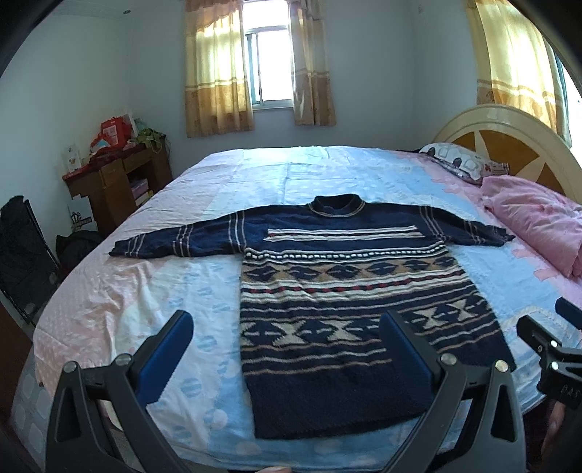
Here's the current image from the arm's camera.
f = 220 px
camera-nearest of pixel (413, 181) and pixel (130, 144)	Pixel (413, 181).
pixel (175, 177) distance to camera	234 centimetres.
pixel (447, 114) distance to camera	118 centimetres.
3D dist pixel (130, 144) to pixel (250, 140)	135 centimetres.
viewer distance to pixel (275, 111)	193 centimetres.
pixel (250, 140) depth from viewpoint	211 centimetres.
